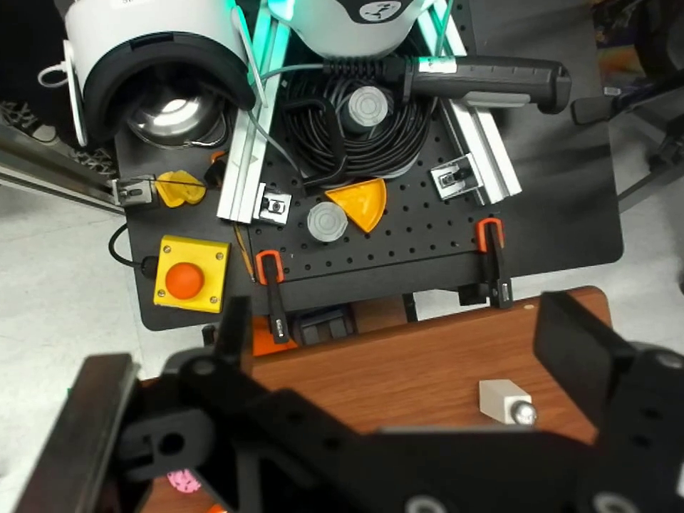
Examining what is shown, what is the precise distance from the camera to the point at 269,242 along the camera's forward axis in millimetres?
606

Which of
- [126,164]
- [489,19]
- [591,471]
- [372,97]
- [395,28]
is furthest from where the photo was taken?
[489,19]

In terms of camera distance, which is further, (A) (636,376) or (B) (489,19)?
(B) (489,19)

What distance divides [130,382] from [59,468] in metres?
0.02

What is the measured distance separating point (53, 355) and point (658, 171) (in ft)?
5.09

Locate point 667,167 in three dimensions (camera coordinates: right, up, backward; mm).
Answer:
(780, 215, -1322)

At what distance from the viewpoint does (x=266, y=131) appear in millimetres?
561

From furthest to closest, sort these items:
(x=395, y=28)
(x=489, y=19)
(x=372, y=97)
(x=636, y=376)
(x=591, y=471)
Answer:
1. (x=489, y=19)
2. (x=372, y=97)
3. (x=395, y=28)
4. (x=636, y=376)
5. (x=591, y=471)

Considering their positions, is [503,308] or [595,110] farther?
[595,110]

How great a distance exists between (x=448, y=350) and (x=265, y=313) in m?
0.22

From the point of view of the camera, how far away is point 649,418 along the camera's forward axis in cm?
9.4

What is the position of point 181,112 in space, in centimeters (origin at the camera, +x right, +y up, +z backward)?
(-17.5, 15.7, -55.8)

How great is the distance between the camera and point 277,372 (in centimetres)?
57.7

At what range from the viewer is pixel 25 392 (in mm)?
1234

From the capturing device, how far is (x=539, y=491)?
0.09m

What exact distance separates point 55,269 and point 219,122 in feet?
2.86

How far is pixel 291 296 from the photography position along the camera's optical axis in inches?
24.47

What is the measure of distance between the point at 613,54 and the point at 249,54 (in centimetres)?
89.9

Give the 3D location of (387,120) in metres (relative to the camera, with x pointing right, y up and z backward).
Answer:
(0.052, 0.158, -0.612)

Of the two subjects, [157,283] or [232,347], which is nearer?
[232,347]

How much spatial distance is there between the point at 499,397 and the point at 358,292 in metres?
0.19

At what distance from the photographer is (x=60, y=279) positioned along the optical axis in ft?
4.06

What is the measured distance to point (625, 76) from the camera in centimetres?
110.7
